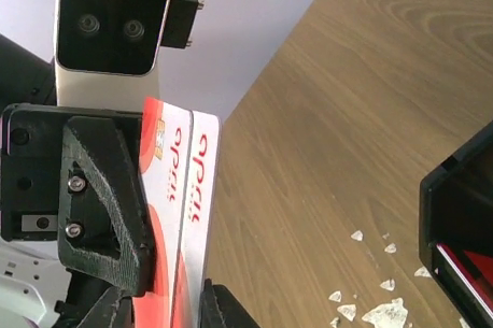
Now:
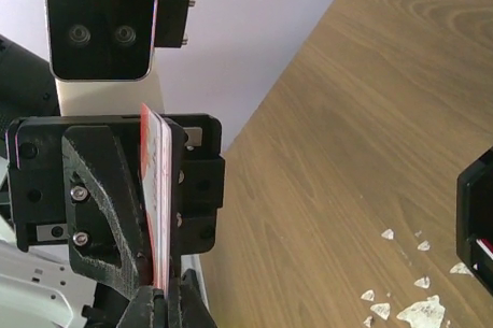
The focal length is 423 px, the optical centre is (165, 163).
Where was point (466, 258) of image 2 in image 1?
[428, 263]
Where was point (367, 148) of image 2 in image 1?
[341, 149]
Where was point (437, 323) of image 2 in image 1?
[400, 325]
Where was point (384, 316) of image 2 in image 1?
[350, 317]
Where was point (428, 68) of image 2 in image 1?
[403, 70]
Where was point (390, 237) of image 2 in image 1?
[359, 238]
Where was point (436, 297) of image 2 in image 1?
[400, 300]
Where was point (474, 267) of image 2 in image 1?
[435, 271]
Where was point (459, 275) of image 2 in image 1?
[422, 278]
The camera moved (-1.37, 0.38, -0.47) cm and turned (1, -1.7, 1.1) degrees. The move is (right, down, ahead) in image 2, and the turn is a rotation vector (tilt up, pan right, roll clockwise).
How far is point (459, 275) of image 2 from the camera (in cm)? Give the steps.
Same point in image 1: (422, 278)
Lens distortion: small
With the camera's turn undone = (422, 278) rotated by (-1, 1.7, -1.1) degrees = (443, 283)
Parallax in x = 443 - 459 = -16 px
Pixels from centre = 443 - 165 = 278 px
Depth = (focal length × move right - pixels from centre × move ahead) / parallax = (423 × (-1.37) - 278 × (-0.47)) / (-16) = (-579.51 - (-130.66)) / (-16) = -448.85 / (-16) = 28.1 cm
